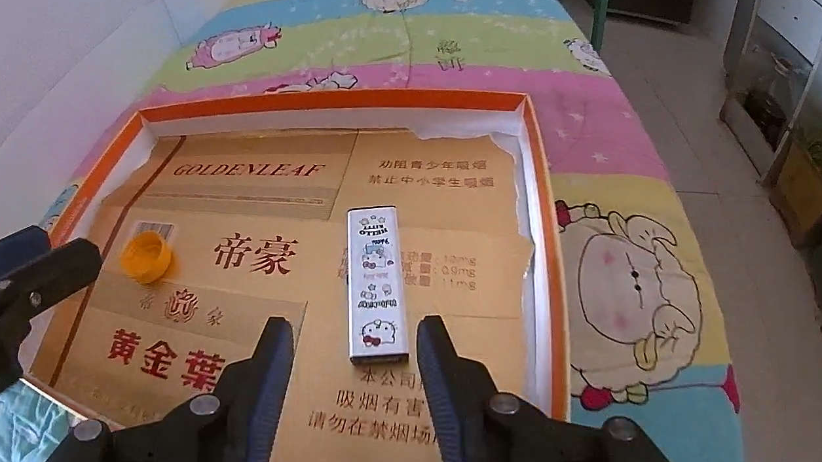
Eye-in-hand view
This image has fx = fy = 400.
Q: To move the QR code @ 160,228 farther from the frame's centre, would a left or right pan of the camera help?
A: right
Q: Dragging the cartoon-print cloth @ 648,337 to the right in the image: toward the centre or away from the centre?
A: away from the centre
